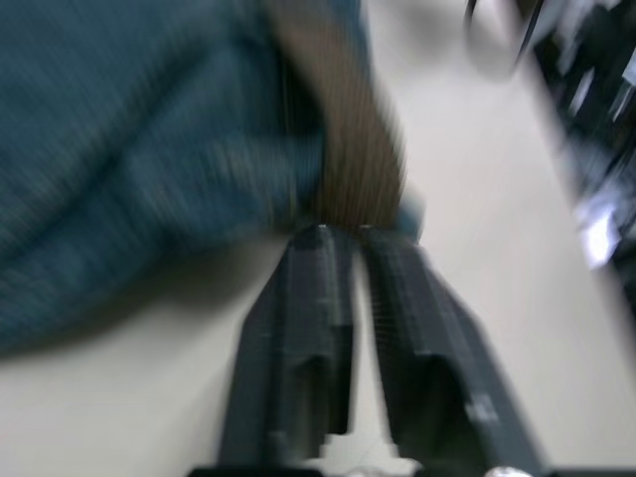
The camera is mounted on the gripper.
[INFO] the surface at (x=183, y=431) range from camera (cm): 10.5
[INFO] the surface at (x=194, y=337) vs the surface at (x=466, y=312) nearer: surface at (x=466, y=312)
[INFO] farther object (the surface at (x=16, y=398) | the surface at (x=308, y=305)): surface at (x=16, y=398)
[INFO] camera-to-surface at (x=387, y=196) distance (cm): 9.5
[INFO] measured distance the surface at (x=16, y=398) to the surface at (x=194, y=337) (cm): 4.3
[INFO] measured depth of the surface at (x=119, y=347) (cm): 10.5
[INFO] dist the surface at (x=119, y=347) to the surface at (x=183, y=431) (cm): 2.9
